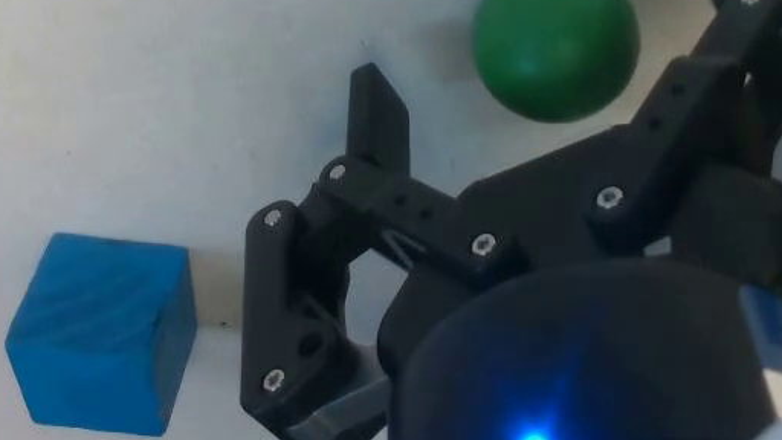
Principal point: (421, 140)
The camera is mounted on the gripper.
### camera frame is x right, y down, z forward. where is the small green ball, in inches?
(1.3, -1.0, 8.7)

